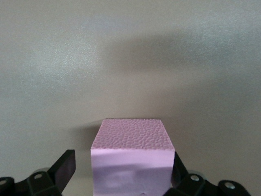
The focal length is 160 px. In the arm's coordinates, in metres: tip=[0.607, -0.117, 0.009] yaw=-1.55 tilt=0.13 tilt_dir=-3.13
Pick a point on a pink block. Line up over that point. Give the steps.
Pink block: at (131, 156)
Going straight down, the gripper lands at: (121, 159)
Gap right in the picture: about 0.011 m
Gap up in the picture: about 0.032 m
Picture right, in the arm's axes = (cos(yaw), sin(yaw)) = (cos(-1.55), sin(-1.55)) = (0.021, -1.000)
Picture up, in the arm's axes = (-sin(yaw), cos(yaw)) = (1.000, 0.021)
Move = gap right * picture right + gap up * picture up = 0.011 * (0.021, -1.000) + 0.032 * (1.000, 0.021) = (0.032, -0.010) m
New position = tip + move = (0.607, -0.117) + (0.032, -0.010) = (0.639, -0.127) m
Distance to move = sqrt(0.032^2 + (-0.010)^2) = 0.034 m
Lined up to begin with (within 0.02 m)? 0.034 >= 0.02, so no
